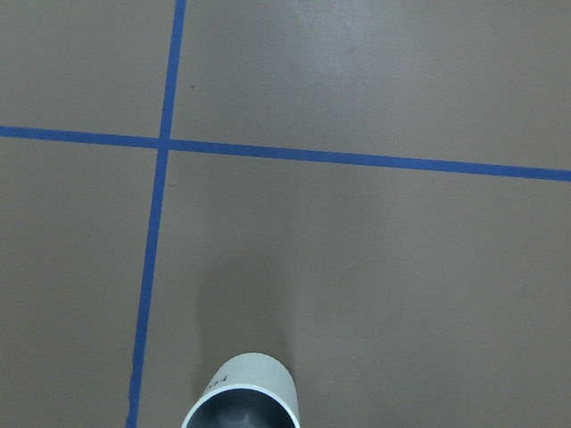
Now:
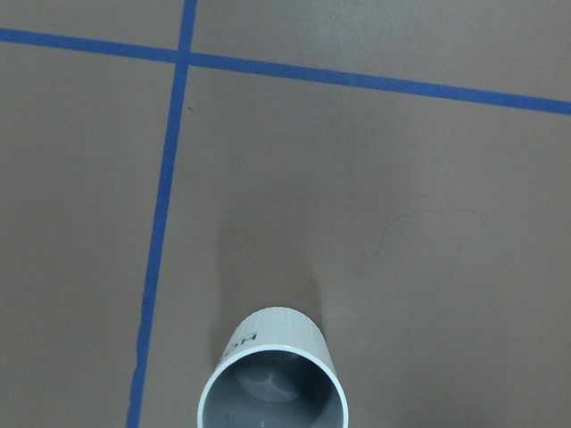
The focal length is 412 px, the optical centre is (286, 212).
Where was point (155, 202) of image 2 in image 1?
[143, 266]
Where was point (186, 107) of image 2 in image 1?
[168, 184]
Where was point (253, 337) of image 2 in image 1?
[224, 379]
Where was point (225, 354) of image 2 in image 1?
[202, 395]
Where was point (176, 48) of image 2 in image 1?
[157, 136]
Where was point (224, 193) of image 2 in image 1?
[201, 255]
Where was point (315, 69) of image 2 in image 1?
[274, 148]
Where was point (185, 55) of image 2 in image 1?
[165, 142]
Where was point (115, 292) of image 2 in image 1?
[109, 346]
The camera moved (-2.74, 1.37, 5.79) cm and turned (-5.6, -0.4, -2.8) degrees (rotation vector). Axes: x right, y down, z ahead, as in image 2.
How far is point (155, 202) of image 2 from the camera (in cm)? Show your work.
Same point in image 1: (143, 266)
Lens distortion: small
Corrected for the turn = (143, 266) rotated by (5.6, 0.4, 2.8) degrees = (146, 218)
Shift in y = 218 - 202 = 16 px
Pixels from centre = 218 - 212 = 6 px
Depth = (focal length * move down - pixels from centre * move ahead) / shift = (412 * 1.37 - 6 * 5.79) / 16 = (564.44 - 34.74) / 16 = 529.7 / 16 = 33.1 cm
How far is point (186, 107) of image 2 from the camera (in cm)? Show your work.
Same point in image 1: (168, 184)
Lens distortion: small
Corrected for the turn = (168, 184) rotated by (5.6, 0.4, 2.8) degrees = (172, 137)
Shift in y = 137 - 107 = 30 px
Pixels from centre = 137 - 212 = -75 px
Depth = (focal length * move down - pixels from centre * move ahead) / shift = (412 * 1.37 - (-75) * 5.79) / 30 = (564.44 - (-434.25)) / 30 = 998.69 / 30 = 33.3 cm
